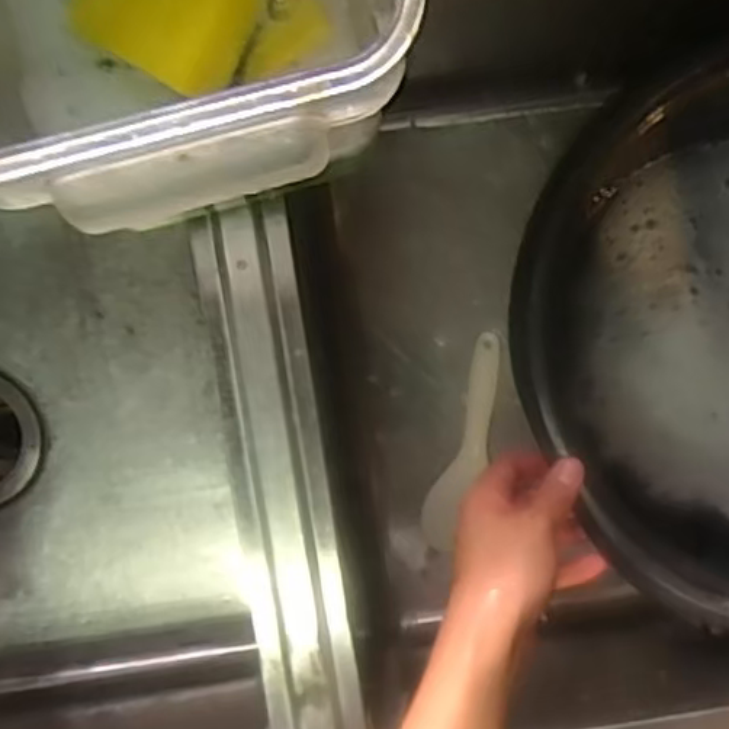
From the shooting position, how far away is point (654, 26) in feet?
2.083

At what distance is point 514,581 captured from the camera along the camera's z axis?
435mm

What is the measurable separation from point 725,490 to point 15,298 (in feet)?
1.867

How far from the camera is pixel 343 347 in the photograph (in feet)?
2.203

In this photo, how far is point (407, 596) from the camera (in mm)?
667

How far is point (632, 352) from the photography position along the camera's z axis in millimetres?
647

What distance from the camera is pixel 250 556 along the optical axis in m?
0.464

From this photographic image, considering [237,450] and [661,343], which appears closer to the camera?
[237,450]

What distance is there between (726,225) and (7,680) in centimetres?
68.3

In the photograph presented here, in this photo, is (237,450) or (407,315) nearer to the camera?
(237,450)

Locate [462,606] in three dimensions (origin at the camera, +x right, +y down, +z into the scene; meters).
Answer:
(0.050, 0.125, 0.433)

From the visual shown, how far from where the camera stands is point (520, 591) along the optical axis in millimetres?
432

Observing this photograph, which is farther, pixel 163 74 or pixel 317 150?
pixel 163 74

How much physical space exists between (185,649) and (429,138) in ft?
1.500

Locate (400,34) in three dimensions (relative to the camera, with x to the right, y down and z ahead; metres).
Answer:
(0.012, -0.099, 0.274)

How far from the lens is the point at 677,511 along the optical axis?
2.128 feet

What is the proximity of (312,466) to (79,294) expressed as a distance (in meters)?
0.324

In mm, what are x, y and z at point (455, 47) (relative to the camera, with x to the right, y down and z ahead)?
(69, -230, 658)

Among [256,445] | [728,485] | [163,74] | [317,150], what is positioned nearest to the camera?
[317,150]

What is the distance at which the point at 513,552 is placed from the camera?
447 millimetres

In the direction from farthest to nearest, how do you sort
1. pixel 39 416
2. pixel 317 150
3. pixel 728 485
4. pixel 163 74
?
1. pixel 39 416
2. pixel 728 485
3. pixel 163 74
4. pixel 317 150

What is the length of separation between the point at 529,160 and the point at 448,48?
104 millimetres

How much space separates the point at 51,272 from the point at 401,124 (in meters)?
0.288
